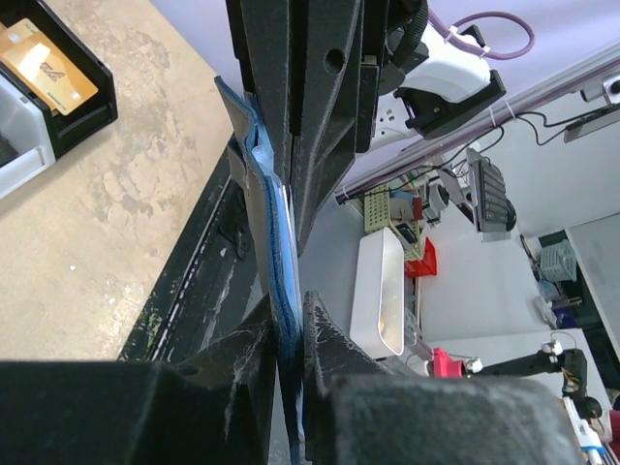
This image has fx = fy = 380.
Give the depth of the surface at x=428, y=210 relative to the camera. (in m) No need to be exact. ~1.56 meters
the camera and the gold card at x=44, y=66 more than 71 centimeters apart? no
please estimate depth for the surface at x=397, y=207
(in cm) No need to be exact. ~113 centimeters
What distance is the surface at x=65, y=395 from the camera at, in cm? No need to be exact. ~3 centimeters
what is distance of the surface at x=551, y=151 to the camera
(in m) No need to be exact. ~2.52 meters
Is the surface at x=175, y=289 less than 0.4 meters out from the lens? no
